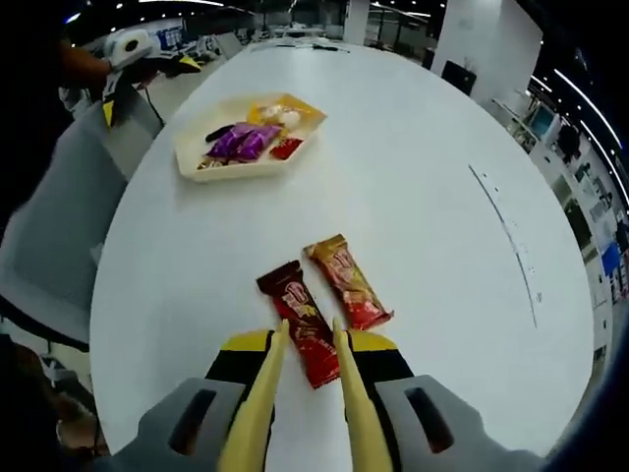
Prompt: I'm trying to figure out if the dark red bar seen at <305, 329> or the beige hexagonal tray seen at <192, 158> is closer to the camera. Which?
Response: The dark red bar.

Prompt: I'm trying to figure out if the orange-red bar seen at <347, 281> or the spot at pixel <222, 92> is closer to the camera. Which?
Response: The orange-red bar seen at <347, 281>.

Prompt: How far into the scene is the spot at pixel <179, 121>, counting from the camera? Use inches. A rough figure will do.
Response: Roughly 12 inches.

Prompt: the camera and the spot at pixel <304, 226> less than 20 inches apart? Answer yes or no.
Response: Yes.

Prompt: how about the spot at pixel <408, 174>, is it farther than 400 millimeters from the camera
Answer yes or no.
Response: No.

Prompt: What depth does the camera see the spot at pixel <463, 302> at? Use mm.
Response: Roughly 161 millimeters.

